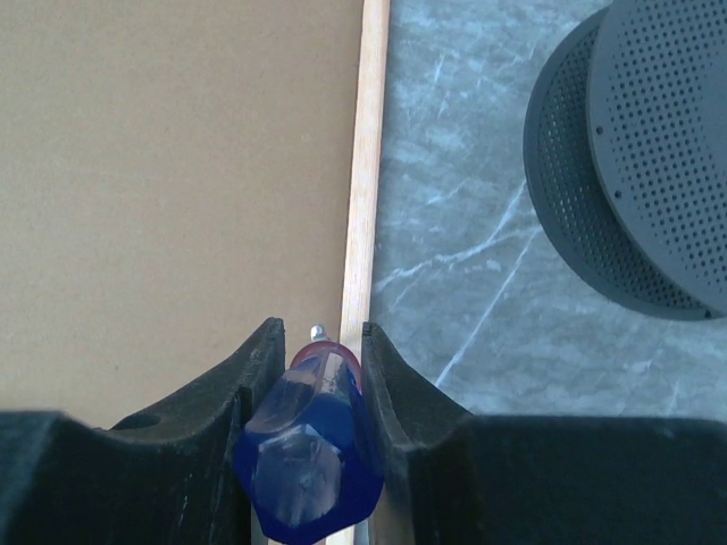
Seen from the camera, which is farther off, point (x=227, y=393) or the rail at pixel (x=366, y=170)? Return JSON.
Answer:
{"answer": "rail at pixel (x=366, y=170)"}
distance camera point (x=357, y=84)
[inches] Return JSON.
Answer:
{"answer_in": 10.4}
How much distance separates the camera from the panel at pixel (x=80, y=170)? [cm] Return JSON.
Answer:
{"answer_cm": 24.7}
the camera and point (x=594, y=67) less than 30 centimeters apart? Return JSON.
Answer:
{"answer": true}
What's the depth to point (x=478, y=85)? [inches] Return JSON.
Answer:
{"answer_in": 11.3}
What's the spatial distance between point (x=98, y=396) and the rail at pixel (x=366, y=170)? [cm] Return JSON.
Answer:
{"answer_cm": 17.8}
